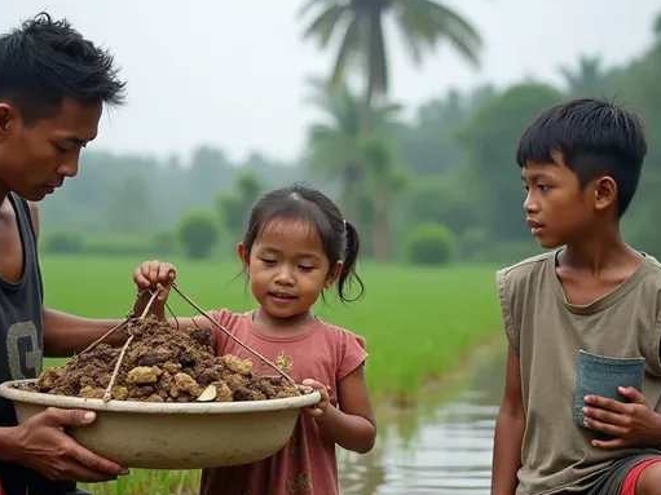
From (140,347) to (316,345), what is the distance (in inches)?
22.7

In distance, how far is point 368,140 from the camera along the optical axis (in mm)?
46788

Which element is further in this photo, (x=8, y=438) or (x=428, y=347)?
(x=428, y=347)

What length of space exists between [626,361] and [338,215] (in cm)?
88

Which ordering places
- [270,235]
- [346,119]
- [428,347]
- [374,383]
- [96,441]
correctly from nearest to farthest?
[96,441], [270,235], [374,383], [428,347], [346,119]

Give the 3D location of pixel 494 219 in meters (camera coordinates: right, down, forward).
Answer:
(8.00, -1.38, 60.07)

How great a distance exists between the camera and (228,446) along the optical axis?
109 inches

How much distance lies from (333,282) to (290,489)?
1.93 feet

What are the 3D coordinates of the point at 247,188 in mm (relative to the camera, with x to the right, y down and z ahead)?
(-3472, -2493, 51374)

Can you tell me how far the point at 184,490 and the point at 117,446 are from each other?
226 cm

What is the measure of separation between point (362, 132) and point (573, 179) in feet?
141

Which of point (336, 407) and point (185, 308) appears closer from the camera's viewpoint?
point (336, 407)

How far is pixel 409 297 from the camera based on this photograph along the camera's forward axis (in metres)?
20.9

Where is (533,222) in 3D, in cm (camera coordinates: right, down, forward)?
(57, -7, 343)

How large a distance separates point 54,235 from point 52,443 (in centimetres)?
5890

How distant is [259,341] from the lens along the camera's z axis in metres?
3.38

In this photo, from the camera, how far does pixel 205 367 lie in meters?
2.91

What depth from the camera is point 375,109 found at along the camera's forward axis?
182 ft

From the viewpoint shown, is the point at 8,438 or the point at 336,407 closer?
the point at 8,438

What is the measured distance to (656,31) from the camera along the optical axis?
51061 millimetres

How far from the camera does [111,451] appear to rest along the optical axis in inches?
109

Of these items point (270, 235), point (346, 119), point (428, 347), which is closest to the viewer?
point (270, 235)

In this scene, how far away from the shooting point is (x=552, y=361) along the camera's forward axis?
3.48 metres
